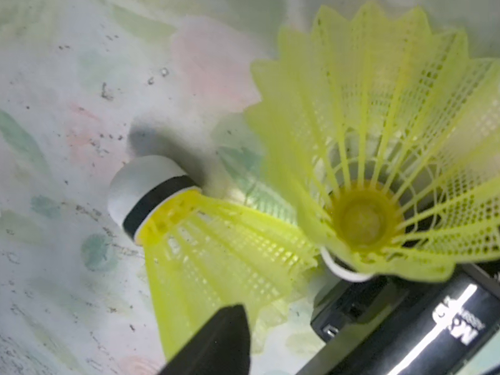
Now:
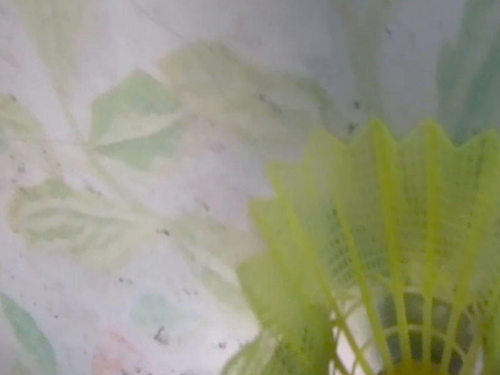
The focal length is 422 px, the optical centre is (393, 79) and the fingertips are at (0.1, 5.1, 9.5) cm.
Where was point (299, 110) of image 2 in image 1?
out of view
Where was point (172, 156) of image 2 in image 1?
out of view
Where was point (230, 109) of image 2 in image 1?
out of view
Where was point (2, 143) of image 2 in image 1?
out of view
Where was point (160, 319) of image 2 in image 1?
[100, 75]
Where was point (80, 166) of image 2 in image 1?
out of view
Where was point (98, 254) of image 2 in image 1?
[36, 28]
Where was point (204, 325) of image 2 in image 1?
[132, 67]
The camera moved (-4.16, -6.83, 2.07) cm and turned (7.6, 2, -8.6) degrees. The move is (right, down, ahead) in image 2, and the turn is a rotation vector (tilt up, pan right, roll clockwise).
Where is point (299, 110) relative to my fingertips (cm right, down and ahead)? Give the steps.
Same point in image 1: out of view, so can't triangulate
Estimated depth ≈ 9.6 cm
Right of the camera = (x - centre x) * depth / focal length = (299 - 393) * 9.6 / 422 = -2.1 cm
Down from the camera = (y - centre y) * depth / focal length = (110 - 79) * 9.6 / 422 = 0.7 cm
Offset = (right, down, depth) - fingertips = (-2.1, 0.7, 9.6) - (0.1, 5.1, 9.5) = (-2.2, -4.4, 0.1) cm
Between the fingers? no
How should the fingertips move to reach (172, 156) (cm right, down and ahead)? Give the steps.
Same point in image 1: out of view, so can't triangulate
Estimated depth ≈ 11.1 cm
Right of the camera = (x - centre x) * depth / focal length = (172 - 393) * 11.1 / 422 = -5.8 cm
Down from the camera = (y - centre y) * depth / focal length = (156 - 79) * 11.1 / 422 = 2.0 cm
Offset = (right, down, depth) - fingertips = (-5.8, 2.0, 11.1) - (0.1, 5.1, 9.5) = (-5.9, -3.1, 1.6) cm
Between the fingers? no
